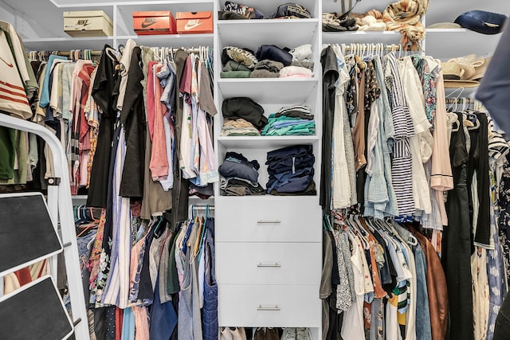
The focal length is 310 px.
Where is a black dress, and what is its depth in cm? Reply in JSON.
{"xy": [104, 129], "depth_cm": 194.5}
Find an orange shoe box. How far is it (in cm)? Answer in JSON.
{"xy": [154, 23], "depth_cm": 202.2}
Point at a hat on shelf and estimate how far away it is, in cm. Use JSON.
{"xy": [481, 21], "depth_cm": 197.8}
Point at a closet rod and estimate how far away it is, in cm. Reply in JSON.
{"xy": [67, 52], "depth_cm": 214.0}
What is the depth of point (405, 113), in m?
1.843
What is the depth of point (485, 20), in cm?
198.2
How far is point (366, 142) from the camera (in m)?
1.907
